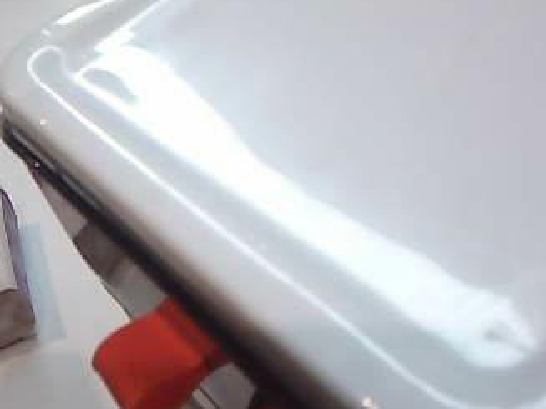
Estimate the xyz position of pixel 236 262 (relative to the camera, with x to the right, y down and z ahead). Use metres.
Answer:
(-0.005, 0.007, 0.097)

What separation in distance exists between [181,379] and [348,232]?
32mm

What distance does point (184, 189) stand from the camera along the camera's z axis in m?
0.109

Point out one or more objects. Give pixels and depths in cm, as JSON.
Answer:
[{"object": "drawer", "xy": [451, 134], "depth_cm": 10.6}]

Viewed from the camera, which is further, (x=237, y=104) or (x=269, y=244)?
(x=237, y=104)

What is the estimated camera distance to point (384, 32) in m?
0.132

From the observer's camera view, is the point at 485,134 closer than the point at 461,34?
Yes

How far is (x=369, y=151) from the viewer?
107mm

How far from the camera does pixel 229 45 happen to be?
5.44 inches

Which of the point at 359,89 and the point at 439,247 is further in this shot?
the point at 359,89

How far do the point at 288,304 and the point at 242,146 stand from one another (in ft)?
0.103

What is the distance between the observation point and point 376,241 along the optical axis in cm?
9.5

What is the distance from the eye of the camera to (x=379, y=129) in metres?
0.110

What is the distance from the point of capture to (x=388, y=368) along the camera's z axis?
0.277 ft

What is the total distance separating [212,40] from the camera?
14.1cm

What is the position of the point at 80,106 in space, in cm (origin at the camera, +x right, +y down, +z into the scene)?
(-3.4, -1.8, 13.3)

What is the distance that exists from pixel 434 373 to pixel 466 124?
0.126ft
